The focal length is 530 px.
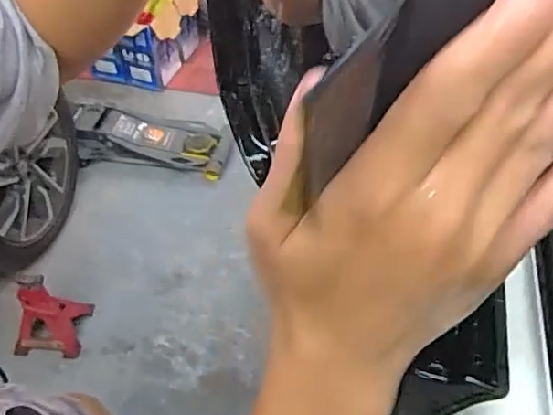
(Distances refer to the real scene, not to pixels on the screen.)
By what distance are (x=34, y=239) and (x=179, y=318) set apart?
1.724 feet

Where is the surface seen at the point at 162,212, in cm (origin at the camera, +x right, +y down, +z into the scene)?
(-39.6, 1.8, 184.2)

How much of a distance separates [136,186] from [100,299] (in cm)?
47.4

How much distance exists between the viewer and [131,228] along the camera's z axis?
5.906ft

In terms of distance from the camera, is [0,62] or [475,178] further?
[0,62]

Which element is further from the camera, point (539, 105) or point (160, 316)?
point (160, 316)

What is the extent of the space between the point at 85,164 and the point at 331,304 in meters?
1.94

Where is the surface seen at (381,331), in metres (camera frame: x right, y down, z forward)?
(0.040, 0.047, 0.205)

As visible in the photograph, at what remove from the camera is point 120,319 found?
61.68 inches

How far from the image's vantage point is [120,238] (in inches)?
69.82

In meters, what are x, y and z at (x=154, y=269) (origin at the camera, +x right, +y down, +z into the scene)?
(-0.387, 0.195, 1.678)

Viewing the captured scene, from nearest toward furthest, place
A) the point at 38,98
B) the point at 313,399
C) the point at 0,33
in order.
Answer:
the point at 313,399
the point at 0,33
the point at 38,98

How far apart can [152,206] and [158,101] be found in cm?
54.1

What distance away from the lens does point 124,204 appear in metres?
1.88

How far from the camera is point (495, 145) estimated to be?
6.92 inches

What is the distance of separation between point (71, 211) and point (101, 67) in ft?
2.36

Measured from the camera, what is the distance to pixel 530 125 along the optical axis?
0.581ft

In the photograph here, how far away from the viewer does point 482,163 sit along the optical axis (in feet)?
0.58

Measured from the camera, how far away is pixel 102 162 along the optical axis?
78.54 inches

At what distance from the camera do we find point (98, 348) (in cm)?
151.1

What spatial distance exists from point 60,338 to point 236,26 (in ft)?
4.55

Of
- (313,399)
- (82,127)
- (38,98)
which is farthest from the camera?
(82,127)

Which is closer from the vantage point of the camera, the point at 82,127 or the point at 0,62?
the point at 0,62
